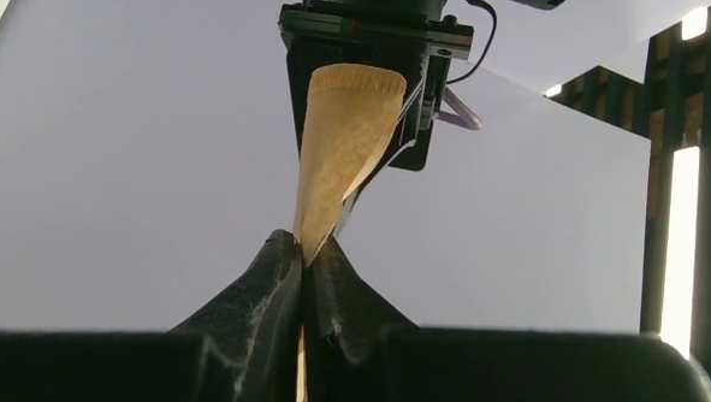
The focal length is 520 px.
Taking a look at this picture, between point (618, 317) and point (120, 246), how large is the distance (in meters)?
0.95

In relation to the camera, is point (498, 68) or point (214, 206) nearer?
point (214, 206)

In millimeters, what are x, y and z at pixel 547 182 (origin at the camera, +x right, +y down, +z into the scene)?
(384, -39, 1076)

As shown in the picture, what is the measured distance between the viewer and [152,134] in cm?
76.0

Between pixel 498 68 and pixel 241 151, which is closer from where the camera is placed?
pixel 241 151

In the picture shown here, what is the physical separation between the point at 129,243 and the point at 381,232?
1.336ft

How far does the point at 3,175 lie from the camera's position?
0.67m

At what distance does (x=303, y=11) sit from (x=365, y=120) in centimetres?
9.1

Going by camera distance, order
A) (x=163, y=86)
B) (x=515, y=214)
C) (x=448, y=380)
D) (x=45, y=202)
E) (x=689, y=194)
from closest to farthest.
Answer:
(x=448, y=380)
(x=45, y=202)
(x=163, y=86)
(x=515, y=214)
(x=689, y=194)

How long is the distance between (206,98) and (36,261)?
34.2cm

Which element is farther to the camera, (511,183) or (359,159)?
(511,183)

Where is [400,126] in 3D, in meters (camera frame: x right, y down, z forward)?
(0.021, -0.037, 0.258)

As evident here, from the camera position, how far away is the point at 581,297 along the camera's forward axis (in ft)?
3.49

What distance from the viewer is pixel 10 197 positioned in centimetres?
66.8

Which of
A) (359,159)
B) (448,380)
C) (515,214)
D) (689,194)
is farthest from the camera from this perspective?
(689,194)

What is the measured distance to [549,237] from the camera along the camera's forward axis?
105.5 centimetres

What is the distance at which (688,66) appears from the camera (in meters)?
2.42

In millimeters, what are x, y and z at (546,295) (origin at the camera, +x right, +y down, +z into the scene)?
(360, 177, 1029)

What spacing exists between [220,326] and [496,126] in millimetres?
1025

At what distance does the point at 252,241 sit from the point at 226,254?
0.04 meters

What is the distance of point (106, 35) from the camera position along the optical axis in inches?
29.57

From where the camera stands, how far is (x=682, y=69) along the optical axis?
95.53 inches

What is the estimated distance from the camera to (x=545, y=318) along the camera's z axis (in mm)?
1019
